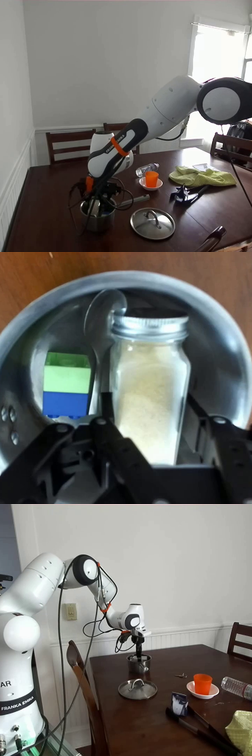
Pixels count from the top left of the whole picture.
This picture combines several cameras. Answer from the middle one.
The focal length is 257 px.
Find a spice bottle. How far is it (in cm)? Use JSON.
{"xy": [151, 367], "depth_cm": 14.1}
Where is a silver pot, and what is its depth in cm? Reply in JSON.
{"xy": [247, 371], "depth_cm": 15.5}
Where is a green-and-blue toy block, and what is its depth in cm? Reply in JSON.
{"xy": [66, 386], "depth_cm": 17.5}
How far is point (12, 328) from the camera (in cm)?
14.1
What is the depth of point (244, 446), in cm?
9.8
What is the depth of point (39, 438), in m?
0.110
